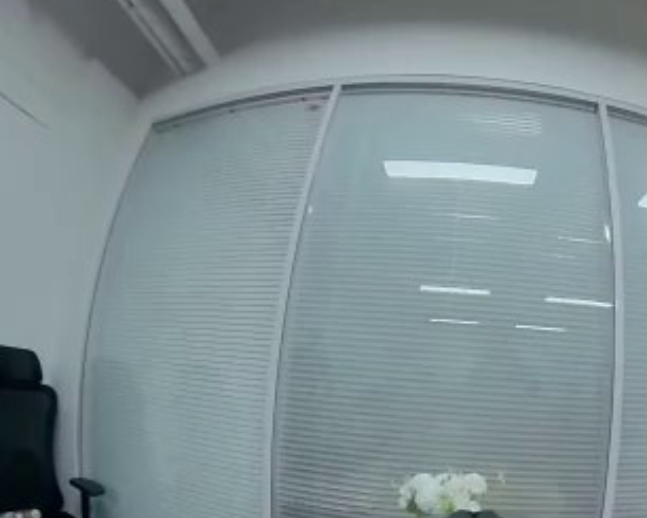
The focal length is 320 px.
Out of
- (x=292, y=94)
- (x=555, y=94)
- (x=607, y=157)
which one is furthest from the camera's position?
(x=292, y=94)

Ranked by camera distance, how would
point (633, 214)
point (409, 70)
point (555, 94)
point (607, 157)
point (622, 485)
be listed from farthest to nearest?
point (409, 70) > point (555, 94) > point (607, 157) > point (633, 214) > point (622, 485)

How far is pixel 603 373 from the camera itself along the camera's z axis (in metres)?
0.644

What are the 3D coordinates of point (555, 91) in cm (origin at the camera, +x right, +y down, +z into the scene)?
(83.5, -75.5, 107.4)

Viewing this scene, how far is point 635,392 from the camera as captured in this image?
575 millimetres

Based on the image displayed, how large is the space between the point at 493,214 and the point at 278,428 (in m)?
0.994

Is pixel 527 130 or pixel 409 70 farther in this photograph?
pixel 409 70

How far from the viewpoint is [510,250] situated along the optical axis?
905 mm

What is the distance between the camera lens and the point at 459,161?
1.098 metres

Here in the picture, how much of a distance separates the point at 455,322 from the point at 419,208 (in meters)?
0.413

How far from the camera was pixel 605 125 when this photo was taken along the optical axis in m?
0.949

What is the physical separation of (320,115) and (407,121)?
1.223 feet

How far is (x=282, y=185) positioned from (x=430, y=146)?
565mm

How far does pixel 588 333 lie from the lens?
71.0cm

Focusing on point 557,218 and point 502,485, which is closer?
point 502,485

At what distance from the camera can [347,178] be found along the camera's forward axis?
1.231 meters

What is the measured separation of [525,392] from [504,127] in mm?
979

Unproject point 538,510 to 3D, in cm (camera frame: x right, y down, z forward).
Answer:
(56.1, 70.7, 56.9)

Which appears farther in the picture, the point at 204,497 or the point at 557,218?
the point at 204,497

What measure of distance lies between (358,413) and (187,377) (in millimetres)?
671

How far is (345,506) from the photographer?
0.806 m

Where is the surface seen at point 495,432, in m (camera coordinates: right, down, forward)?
(0.462, 0.482, 0.714)

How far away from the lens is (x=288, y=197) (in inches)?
50.93
